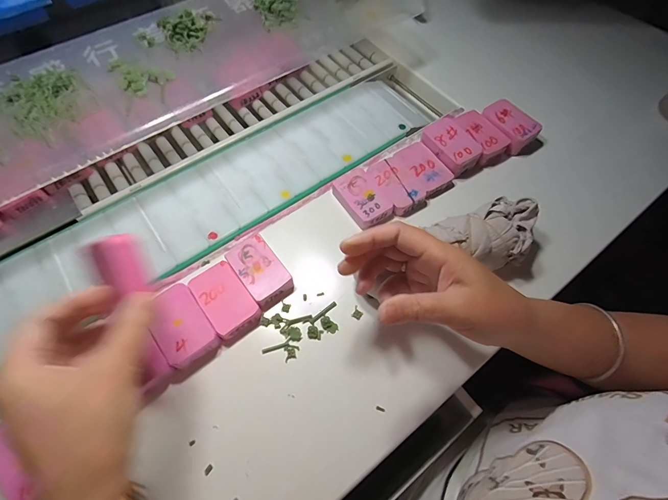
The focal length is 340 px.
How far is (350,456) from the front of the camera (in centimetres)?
29.0

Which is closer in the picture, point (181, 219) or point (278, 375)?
point (278, 375)

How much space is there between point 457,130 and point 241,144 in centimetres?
27.6

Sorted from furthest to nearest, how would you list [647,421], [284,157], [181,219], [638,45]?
[638,45] > [284,157] > [181,219] > [647,421]

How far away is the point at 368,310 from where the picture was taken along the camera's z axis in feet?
1.141

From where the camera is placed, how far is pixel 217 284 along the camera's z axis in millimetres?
340

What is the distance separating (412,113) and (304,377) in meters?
0.380

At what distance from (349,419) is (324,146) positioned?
0.317 meters

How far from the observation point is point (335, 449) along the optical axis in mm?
293

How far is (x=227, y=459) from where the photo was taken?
0.942 feet

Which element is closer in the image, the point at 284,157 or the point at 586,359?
the point at 586,359

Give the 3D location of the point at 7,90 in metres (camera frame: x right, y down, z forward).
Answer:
(-0.321, -0.157, 0.334)

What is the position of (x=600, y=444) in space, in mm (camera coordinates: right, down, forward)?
(173, 126, 221)

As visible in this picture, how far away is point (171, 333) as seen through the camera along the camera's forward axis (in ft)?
1.020

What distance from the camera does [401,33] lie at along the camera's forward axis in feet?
1.849

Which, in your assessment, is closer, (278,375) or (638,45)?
(278,375)

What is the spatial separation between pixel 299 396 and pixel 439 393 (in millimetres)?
128

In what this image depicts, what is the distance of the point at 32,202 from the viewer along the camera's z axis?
39.0 centimetres

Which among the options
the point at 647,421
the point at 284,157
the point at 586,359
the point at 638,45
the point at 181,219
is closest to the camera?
the point at 647,421

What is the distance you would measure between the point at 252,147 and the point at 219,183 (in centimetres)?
6.7

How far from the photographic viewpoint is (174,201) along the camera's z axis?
39.7 cm

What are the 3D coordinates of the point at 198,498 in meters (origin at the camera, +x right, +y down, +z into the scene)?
(-0.108, 0.198, 0.270)

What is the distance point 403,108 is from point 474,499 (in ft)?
1.477
